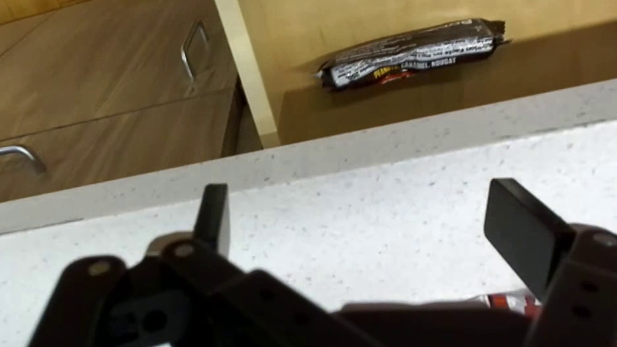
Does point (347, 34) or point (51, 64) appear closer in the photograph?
point (347, 34)

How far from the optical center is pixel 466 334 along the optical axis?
0.09 meters

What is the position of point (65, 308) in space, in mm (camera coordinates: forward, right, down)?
(91, -47, 26)

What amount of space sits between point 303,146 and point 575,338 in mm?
203

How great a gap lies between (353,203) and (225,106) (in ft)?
0.62

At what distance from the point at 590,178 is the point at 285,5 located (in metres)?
0.22

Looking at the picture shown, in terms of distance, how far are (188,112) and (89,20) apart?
1.678 feet

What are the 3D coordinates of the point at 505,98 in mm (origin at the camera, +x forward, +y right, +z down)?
(327, 129, -50)

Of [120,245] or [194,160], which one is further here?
[194,160]

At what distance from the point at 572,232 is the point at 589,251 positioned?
14 millimetres

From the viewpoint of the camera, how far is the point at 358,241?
0.28 meters

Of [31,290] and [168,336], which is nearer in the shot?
[168,336]

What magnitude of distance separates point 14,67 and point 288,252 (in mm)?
598

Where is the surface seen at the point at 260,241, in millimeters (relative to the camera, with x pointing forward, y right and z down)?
(275, -28, 39)

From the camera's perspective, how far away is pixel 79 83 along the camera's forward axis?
0.54m

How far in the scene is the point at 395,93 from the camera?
1.166 ft

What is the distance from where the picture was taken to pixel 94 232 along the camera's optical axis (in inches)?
10.55

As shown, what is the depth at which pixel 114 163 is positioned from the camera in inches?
14.57

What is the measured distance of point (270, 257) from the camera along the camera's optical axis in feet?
0.93

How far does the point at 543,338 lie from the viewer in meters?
0.08

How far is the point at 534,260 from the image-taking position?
13.6 cm

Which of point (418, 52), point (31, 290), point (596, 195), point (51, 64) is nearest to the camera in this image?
point (596, 195)

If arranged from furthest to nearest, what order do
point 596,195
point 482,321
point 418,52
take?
point 418,52 > point 596,195 > point 482,321
